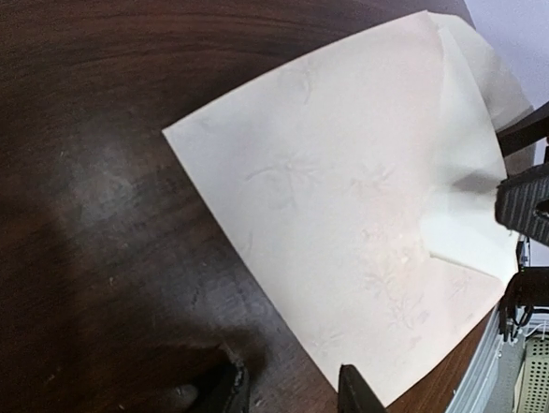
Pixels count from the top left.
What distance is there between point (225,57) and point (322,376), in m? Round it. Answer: It comes to 0.13 metres.
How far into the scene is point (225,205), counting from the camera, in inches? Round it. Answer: It's roughly 4 inches from the lens.
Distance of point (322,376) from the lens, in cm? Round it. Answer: It's about 12 centimetres away.
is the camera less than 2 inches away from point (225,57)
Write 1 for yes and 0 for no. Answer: 0
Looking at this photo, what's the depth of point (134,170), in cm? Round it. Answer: Around 8 centimetres.
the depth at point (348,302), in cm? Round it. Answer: Estimated at 12 centimetres.
